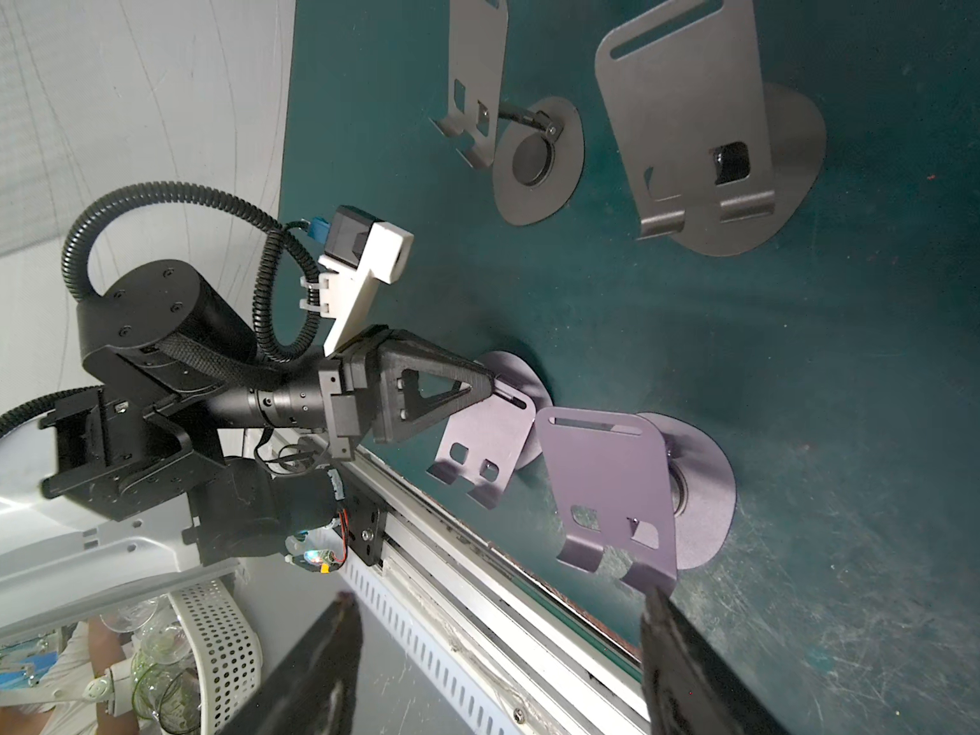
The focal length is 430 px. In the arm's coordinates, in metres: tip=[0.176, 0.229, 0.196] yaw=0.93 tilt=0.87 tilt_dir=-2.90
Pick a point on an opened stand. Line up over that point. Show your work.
Opened stand: at (608, 476)
Spot straight below the gripper: (739, 488)
Offset right in the picture ≈ -0.031 m
Offset up in the picture ≈ 0.013 m
Picture right, in the arm's axes = (cos(yaw), sin(yaw)) = (cos(0.93), sin(0.93)) = (0.598, 0.802)
Picture up, in the arm's axes = (-sin(yaw), cos(yaw)) = (-0.802, 0.598)
Move = offset right × picture right + offset up × picture up = -0.031 × (0.598, 0.802) + 0.013 × (-0.802, 0.598) = (-0.029, -0.017) m
Target = tip + move = (0.176, 0.229) + (-0.029, -0.017) = (0.147, 0.212) m
Distance to move = √((-0.029)² + (-0.017)²) = 0.034 m
Lined up already (within 0.02 m)? 0.034 ≥ 0.02, so no
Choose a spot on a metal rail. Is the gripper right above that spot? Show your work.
Metal rail: at (528, 595)
Spot straight below the gripper: (739, 488)
Offset right in the picture ≈ -0.148 m
Offset up in the picture ≈ -0.099 m
Picture right, in the arm's axes = (cos(yaw), sin(yaw)) = (cos(0.93), sin(0.93)) = (0.598, 0.802)
Picture up, in the arm's axes = (-sin(yaw), cos(yaw)) = (-0.802, 0.598)
Move = offset right × picture right + offset up × picture up = -0.148 × (0.598, 0.802) + (-0.099) × (-0.802, 0.598) = (-0.009, -0.178) m
Target = tip + move = (0.176, 0.229) + (-0.009, -0.178) = (0.167, 0.051) m
Distance to move = √((-0.009)² + (-0.178)²) = 0.178 m
Lined up (within 0.02 m)? 0.178 ≥ 0.02, so no
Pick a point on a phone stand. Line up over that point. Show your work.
Phone stand: at (482, 440)
Spot straight below the gripper: (739, 488)
Offset right in the picture ≈ -0.176 m
Offset up in the picture ≈ 0.012 m
Picture right, in the arm's axes = (cos(yaw), sin(yaw)) = (cos(0.93), sin(0.93)) = (0.598, 0.802)
Picture up, in the arm's axes = (-sin(yaw), cos(yaw)) = (-0.802, 0.598)
Move = offset right × picture right + offset up × picture up = -0.176 × (0.598, 0.802) + 0.012 × (-0.802, 0.598) = (-0.115, -0.134) m
Target = tip + move = (0.176, 0.229) + (-0.115, -0.134) = (0.061, 0.095) m
Distance to move = √((-0.115)² + (-0.134)²) = 0.177 m
Lined up already (within 0.02 m)? 0.177 ≥ 0.02, so no
